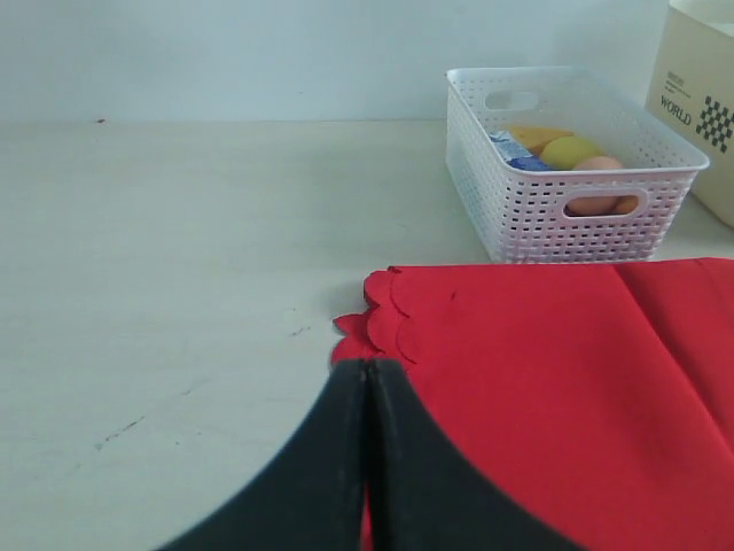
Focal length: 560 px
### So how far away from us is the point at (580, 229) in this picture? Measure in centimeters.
40.9 cm

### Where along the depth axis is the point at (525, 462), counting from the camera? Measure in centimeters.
29.4 cm

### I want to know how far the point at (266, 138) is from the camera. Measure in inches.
24.5 in

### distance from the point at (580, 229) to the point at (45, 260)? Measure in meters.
0.403 m

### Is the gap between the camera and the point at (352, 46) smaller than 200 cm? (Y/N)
Y

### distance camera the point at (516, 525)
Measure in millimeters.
63 mm

